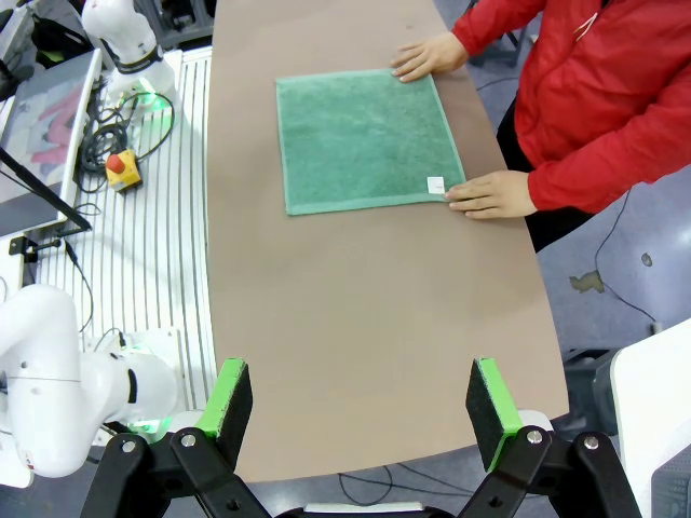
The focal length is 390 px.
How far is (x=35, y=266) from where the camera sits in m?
0.777

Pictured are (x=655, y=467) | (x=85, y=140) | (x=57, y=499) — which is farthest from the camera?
(x=57, y=499)

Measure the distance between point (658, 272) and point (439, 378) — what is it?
1.869 metres

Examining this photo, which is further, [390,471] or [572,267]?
[572,267]

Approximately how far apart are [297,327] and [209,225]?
248 millimetres

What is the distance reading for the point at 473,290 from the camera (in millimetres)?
664

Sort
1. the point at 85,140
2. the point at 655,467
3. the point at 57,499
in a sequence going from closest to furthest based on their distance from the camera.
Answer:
the point at 655,467, the point at 85,140, the point at 57,499

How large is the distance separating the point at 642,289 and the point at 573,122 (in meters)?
1.567

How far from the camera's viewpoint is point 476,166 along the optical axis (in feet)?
2.422

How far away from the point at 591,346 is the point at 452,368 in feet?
4.376

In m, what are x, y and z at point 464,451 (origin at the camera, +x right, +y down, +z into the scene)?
(0.471, 0.733, 1.403)

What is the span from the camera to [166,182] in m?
0.859

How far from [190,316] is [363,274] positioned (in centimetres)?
38.1

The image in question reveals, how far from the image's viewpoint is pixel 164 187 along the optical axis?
85.5 cm

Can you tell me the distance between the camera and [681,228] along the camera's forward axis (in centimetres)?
174.0

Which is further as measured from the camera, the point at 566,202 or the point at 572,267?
the point at 572,267

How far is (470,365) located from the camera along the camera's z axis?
0.626 m

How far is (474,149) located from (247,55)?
564 mm

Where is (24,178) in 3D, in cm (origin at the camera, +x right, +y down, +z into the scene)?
(-59.1, -16.6, 52.1)

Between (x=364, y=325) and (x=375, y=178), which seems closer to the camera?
(x=364, y=325)

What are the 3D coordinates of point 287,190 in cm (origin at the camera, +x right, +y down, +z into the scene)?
(-11.0, -14.5, 70.4)

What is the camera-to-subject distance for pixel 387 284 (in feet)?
2.167

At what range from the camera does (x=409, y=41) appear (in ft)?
2.741
